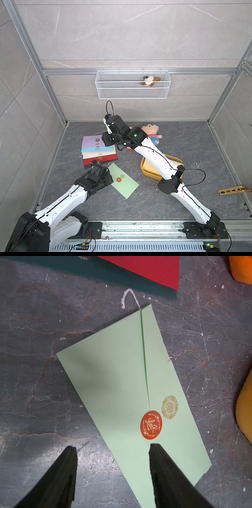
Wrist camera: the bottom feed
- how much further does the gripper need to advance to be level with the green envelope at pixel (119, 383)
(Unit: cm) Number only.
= 6.6
